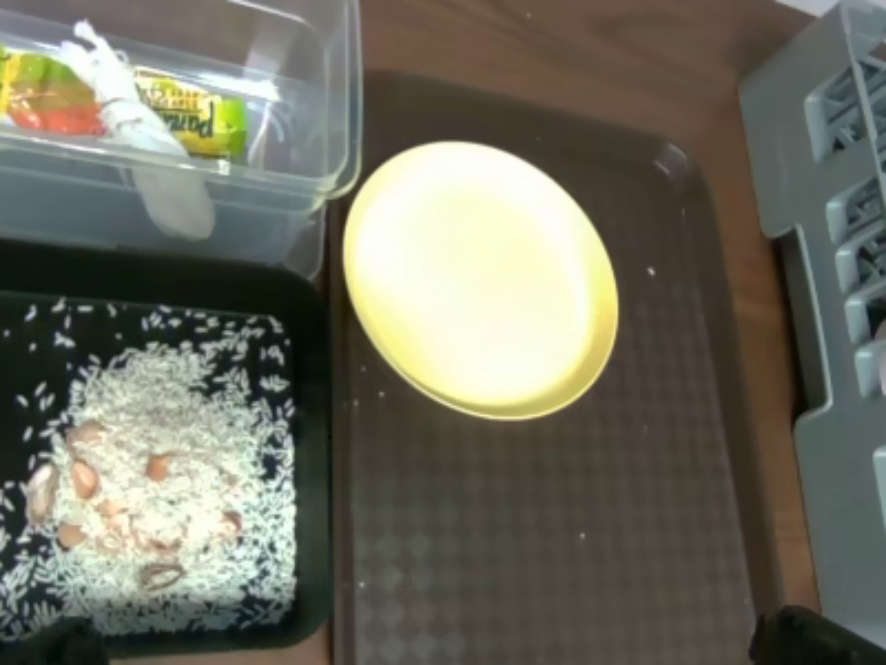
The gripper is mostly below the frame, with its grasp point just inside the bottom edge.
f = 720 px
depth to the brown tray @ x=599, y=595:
42.9 cm
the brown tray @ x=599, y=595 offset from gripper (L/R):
right by 10.3 cm
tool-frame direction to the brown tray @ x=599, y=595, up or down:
down
